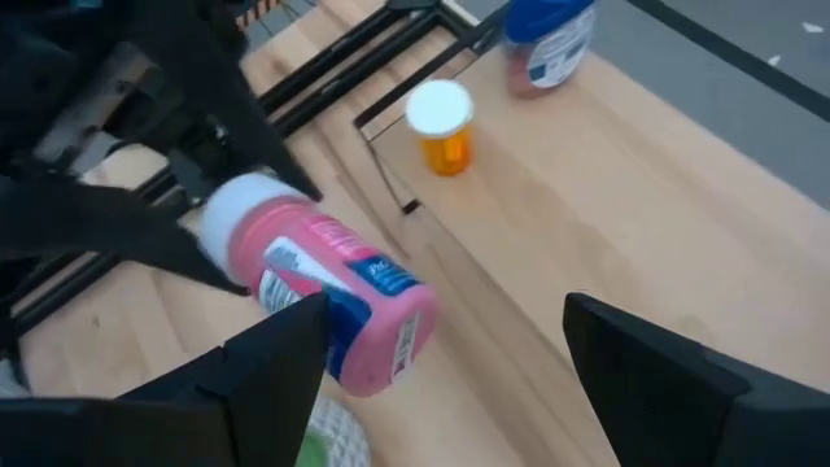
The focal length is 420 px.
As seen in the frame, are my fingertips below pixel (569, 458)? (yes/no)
no

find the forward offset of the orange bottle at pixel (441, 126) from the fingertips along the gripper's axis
19.6 centimetres

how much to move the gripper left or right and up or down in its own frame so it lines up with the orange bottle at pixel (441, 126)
0.9 centimetres right, 2.5 centimetres up

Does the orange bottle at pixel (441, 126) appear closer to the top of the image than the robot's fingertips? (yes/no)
yes

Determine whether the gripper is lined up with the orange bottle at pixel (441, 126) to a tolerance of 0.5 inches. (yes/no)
no

